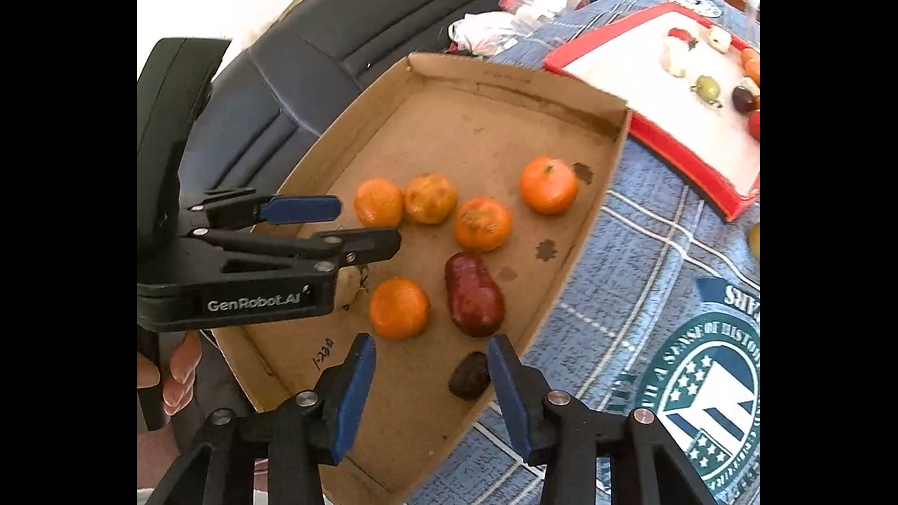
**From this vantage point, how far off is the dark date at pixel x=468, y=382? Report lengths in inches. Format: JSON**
{"estimate_in": 5.6}

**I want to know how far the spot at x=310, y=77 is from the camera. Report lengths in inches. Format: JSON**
{"estimate_in": 25.9}

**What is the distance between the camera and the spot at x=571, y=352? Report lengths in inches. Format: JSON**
{"estimate_in": 5.9}

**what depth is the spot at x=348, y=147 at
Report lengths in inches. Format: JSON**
{"estimate_in": 9.6}

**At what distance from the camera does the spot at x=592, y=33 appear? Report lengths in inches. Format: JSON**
{"estimate_in": 8.5}

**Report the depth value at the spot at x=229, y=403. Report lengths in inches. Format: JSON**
{"estimate_in": 23.1}

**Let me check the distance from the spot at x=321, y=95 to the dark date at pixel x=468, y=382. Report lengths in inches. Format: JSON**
{"estimate_in": 32.4}

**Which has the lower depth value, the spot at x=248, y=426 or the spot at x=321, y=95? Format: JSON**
{"estimate": "spot at x=248, y=426"}

